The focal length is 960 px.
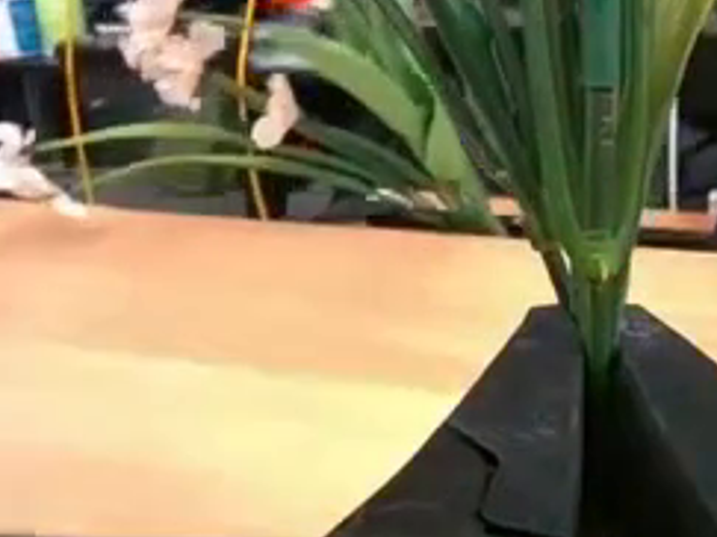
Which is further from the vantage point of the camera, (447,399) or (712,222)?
(712,222)

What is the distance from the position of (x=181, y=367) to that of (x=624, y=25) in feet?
0.66

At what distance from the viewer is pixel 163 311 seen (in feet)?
1.02

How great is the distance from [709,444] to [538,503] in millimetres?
16

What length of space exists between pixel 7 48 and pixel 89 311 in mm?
2236

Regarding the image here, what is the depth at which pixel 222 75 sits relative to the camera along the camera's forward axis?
37.9cm

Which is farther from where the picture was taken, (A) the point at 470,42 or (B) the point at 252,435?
(B) the point at 252,435

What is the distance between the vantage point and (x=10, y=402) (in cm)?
26.3

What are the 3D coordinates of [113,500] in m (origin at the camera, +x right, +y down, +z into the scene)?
(-0.051, 0.049, 0.216)

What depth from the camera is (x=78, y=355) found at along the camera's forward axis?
28.6cm

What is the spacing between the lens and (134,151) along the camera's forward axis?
39.2 cm

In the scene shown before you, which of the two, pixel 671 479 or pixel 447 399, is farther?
pixel 447 399

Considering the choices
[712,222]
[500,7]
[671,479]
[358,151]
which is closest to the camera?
[671,479]

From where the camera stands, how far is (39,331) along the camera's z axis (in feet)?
1.00

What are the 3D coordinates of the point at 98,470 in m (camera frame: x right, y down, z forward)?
(-0.058, 0.045, 0.228)

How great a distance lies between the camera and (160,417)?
249mm

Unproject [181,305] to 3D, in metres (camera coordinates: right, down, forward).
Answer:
(-0.055, 0.011, 0.316)

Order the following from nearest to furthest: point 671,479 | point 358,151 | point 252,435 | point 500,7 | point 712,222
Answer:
point 671,479 < point 500,7 < point 252,435 < point 358,151 < point 712,222

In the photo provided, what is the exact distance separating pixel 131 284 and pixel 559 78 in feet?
0.85

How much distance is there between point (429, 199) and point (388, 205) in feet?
0.06

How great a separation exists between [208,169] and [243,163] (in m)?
0.02

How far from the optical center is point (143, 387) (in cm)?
26.4

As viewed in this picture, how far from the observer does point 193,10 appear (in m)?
0.37
